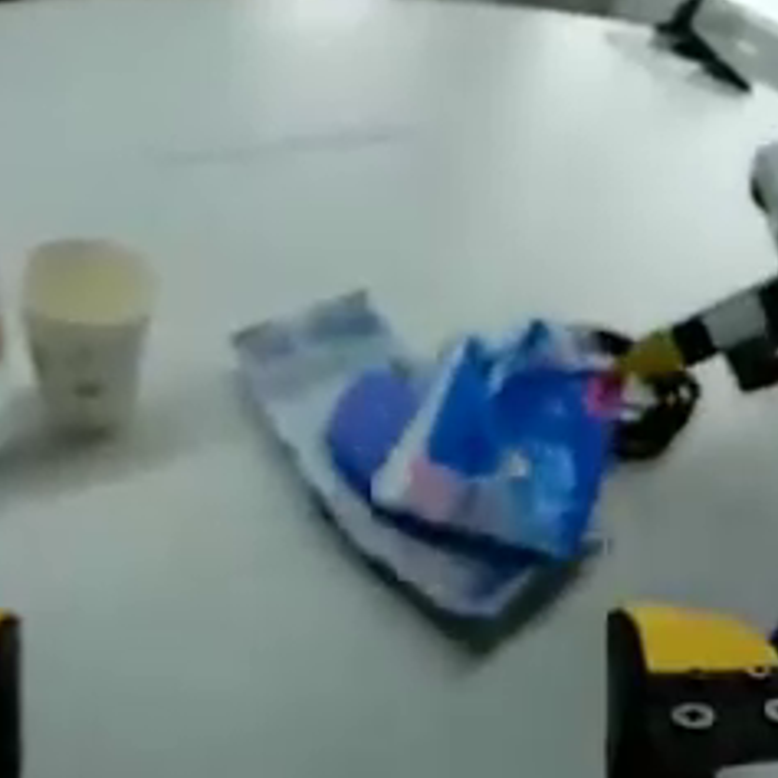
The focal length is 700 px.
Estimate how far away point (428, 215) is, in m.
0.600
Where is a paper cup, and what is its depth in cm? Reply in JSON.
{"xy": [86, 326], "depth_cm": 29.6}
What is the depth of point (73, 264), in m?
0.330
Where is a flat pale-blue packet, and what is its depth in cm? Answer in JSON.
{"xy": [310, 366], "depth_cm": 40.0}
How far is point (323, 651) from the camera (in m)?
0.278
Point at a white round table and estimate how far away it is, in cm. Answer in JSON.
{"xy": [228, 123], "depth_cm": 68.0}
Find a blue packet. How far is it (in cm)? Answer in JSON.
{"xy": [507, 444], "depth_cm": 34.4}
